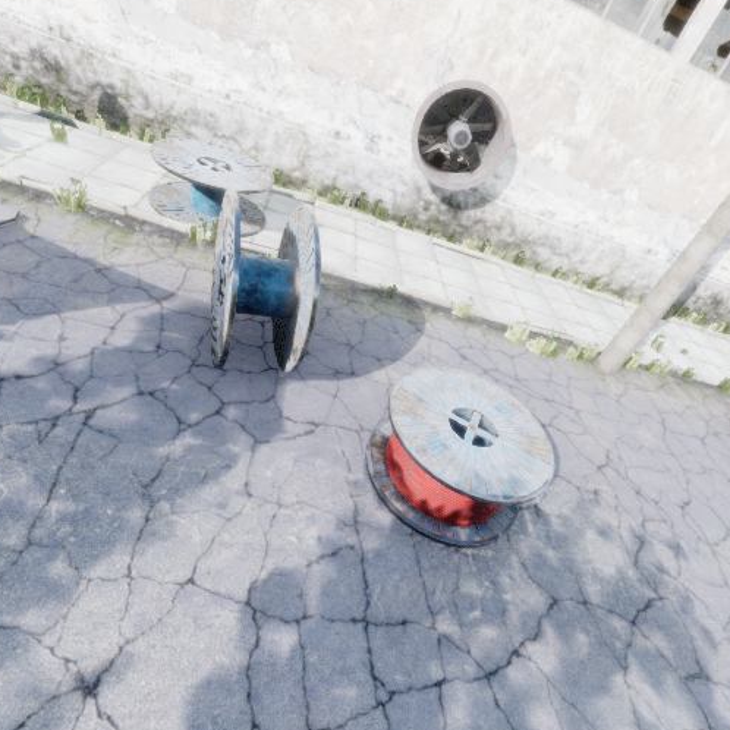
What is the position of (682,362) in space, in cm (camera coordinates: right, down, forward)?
(796, -5, 1113)

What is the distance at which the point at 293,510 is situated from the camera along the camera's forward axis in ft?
16.0

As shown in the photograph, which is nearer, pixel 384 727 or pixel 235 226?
pixel 384 727

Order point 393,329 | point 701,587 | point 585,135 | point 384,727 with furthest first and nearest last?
point 585,135
point 393,329
point 701,587
point 384,727

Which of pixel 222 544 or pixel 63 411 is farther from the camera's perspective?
pixel 63 411

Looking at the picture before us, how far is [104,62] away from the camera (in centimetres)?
1019

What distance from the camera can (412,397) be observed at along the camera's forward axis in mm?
5439

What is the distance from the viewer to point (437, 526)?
5.18m

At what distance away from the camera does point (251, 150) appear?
1119cm

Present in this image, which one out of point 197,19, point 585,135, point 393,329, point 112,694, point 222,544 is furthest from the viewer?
point 585,135

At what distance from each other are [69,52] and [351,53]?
18.5 feet

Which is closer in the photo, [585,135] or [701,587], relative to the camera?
[701,587]

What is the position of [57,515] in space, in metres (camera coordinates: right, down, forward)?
(-2.60, 1.29, 4.20)

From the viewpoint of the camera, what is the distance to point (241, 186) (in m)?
8.51

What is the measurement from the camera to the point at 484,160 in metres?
11.3

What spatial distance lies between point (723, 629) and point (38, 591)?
281 inches

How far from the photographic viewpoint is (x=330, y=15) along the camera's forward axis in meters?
9.61

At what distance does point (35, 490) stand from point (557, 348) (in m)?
8.33

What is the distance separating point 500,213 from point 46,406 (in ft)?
35.1

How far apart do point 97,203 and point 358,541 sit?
704 centimetres

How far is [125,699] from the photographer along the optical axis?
3357mm

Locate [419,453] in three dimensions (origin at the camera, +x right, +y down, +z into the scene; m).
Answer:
(0.58, 0.92, 4.79)

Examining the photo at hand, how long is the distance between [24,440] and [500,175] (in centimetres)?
1088
